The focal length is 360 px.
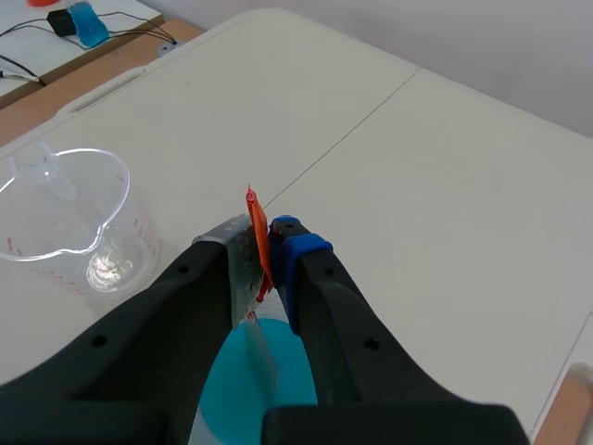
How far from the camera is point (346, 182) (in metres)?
0.345

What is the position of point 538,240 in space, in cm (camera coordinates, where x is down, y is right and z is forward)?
(1.7, 20.1, 30.4)

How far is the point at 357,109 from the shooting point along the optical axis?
1.311 feet

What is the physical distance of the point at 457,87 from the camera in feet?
1.357

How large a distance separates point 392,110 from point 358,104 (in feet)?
0.126

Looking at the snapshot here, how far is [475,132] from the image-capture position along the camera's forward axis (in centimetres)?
37.4

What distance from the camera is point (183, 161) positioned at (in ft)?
1.206

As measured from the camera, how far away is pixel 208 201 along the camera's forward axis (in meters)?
0.339

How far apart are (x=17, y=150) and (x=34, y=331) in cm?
21.1

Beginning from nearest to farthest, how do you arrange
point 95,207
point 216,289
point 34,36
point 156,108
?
point 216,289, point 95,207, point 156,108, point 34,36

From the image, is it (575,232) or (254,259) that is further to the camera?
(575,232)

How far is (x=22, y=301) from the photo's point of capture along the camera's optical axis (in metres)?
0.290

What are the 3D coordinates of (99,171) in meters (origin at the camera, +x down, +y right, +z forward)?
(-0.036, -0.151, 0.268)

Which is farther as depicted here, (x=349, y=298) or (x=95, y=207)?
(x=95, y=207)

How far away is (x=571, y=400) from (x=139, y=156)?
1.383 feet

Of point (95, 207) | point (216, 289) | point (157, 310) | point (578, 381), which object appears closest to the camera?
point (157, 310)

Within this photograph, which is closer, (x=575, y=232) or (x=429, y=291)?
(x=429, y=291)

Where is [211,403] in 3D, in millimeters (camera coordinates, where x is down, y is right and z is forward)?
(118, -58, 232)

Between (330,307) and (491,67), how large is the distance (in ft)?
1.847

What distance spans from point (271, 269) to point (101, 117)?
0.380m

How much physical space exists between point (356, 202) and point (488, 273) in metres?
0.124

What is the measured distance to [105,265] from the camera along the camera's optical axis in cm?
23.9

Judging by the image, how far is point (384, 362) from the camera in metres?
0.061
